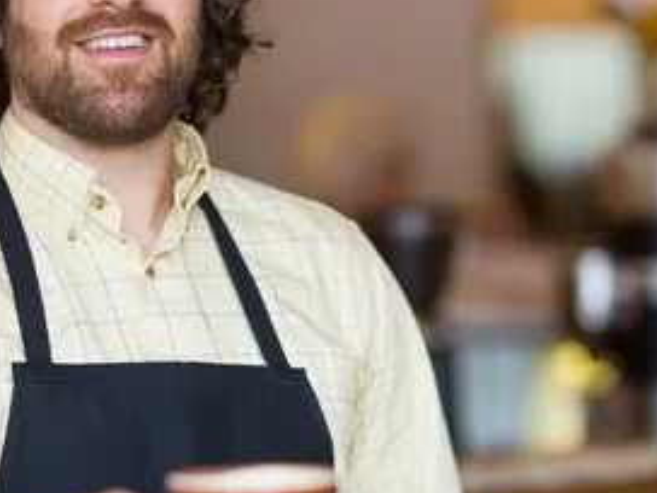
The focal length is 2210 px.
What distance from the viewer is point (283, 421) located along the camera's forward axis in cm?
191

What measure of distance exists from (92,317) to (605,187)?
277cm

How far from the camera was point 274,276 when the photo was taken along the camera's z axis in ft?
6.67

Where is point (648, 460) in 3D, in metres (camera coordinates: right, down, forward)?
(0.55, 0.37, 3.85)

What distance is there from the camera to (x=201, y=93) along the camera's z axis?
2182 mm

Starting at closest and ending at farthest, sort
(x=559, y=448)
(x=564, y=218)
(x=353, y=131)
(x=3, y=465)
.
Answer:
(x=3, y=465) < (x=559, y=448) < (x=353, y=131) < (x=564, y=218)

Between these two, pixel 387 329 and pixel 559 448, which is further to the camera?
pixel 559 448

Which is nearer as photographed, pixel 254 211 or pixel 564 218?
pixel 254 211

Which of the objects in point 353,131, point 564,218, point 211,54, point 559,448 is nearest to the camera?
point 211,54

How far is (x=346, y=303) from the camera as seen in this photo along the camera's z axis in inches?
80.9

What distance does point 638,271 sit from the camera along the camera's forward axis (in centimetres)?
446

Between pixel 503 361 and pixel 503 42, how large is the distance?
6860 mm

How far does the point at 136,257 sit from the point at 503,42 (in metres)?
9.67

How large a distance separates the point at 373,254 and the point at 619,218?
2405 mm

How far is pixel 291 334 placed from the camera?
199cm

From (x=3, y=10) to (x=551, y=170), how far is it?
9.47 m

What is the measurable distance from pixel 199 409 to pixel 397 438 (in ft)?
0.88

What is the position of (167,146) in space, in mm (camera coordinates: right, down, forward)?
(-144, -90, 1981)

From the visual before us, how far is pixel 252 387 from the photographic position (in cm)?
191

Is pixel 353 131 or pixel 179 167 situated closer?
pixel 179 167

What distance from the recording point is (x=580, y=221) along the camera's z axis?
1112cm

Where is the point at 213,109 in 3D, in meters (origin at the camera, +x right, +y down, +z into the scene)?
(-0.12, -0.14, 2.22)

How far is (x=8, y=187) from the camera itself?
6.43 ft
